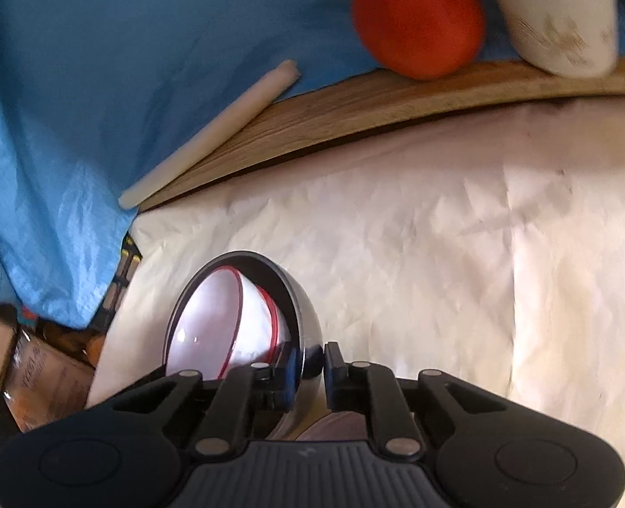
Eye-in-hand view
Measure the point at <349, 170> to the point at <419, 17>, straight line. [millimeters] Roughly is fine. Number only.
134
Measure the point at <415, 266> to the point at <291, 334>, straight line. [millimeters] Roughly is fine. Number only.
87
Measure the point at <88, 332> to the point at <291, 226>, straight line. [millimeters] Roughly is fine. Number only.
298
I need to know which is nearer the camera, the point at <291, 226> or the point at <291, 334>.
point at <291, 334>
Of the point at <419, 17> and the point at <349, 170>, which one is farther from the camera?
point at <349, 170>
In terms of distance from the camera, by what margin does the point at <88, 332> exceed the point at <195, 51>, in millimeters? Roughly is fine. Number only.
117
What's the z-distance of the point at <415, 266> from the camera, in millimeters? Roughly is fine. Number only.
184
